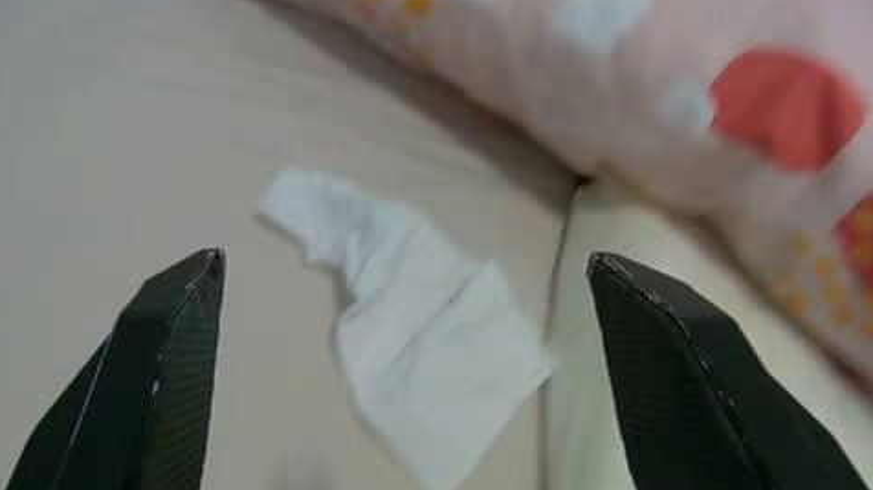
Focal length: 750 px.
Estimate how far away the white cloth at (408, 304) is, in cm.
36.8
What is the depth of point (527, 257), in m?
0.408
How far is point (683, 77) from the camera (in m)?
0.349
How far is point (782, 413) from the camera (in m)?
0.074
